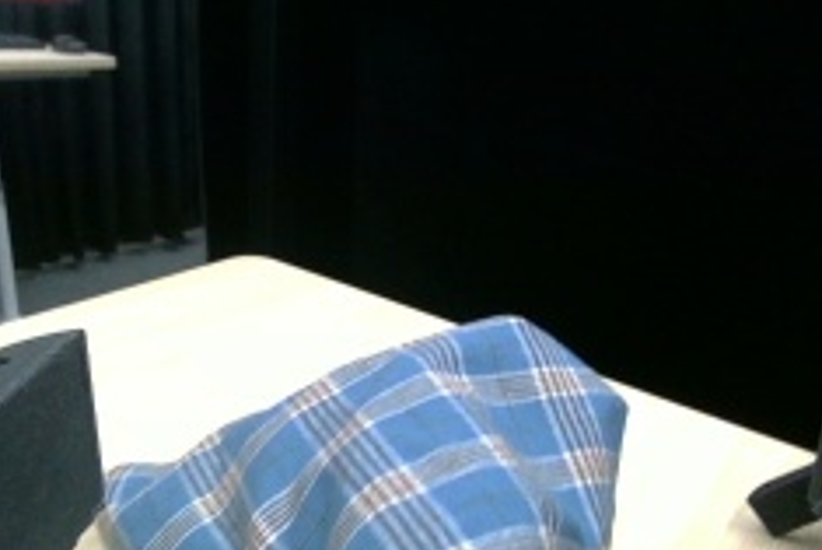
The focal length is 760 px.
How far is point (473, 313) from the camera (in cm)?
154.3
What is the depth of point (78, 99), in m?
2.336
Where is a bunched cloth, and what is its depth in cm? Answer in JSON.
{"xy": [400, 548], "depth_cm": 18.7}
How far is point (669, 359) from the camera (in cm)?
126.7
